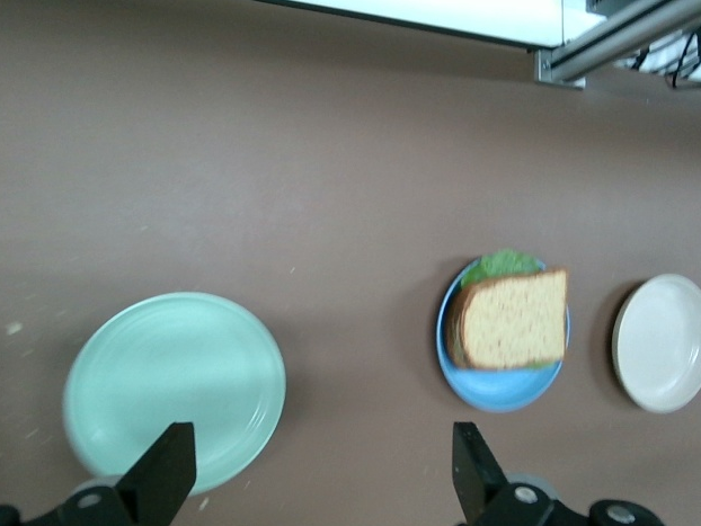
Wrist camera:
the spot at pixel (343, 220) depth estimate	50.2 cm
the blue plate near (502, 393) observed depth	55.7 cm
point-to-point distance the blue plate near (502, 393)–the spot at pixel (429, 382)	10.0 cm
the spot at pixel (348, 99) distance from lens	50.2 cm
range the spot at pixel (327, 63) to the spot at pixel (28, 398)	45.6 cm
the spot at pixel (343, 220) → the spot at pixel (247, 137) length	13.7 cm
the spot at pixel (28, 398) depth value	40.7 cm
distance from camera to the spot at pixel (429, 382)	53.9 cm
